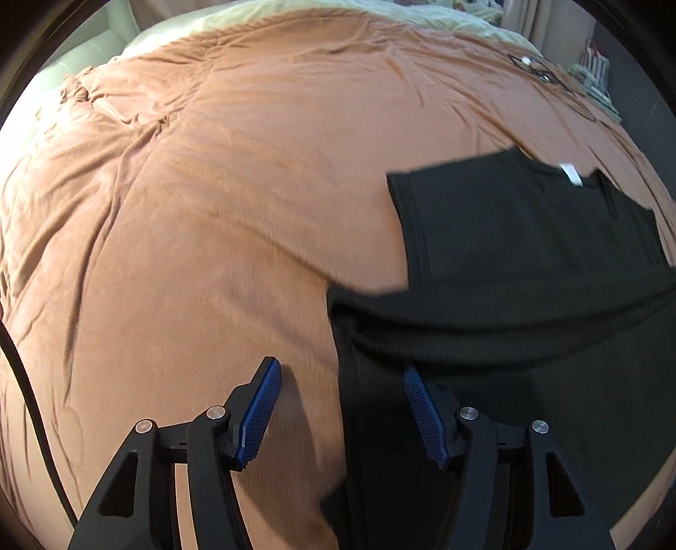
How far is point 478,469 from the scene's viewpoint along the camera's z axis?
0.157 feet

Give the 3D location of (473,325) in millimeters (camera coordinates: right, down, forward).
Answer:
(67, 17, 117)

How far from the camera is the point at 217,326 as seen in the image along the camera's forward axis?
12.7 cm

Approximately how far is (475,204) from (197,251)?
7.42 inches

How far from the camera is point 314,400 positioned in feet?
0.364

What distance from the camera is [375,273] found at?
136mm

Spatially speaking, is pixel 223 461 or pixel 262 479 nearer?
pixel 223 461

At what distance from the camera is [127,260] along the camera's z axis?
14.9 cm

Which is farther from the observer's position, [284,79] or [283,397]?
[284,79]

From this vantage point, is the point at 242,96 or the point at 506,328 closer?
the point at 506,328

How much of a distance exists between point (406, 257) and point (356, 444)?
0.100 m

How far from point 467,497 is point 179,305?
15.9 cm

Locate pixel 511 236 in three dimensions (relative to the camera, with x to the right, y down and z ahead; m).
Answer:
(0.115, -0.036, 0.141)

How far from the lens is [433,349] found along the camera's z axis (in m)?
0.115

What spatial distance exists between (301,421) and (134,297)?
136 mm

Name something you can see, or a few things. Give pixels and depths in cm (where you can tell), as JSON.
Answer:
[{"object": "orange bedspread", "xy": [220, 203], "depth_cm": 16.4}, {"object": "black garment", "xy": [519, 270], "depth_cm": 13.2}, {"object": "white neck label", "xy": [570, 174]}, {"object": "cream quilt", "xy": [380, 13]}]

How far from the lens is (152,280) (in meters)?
0.141

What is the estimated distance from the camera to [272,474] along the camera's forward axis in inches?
3.82
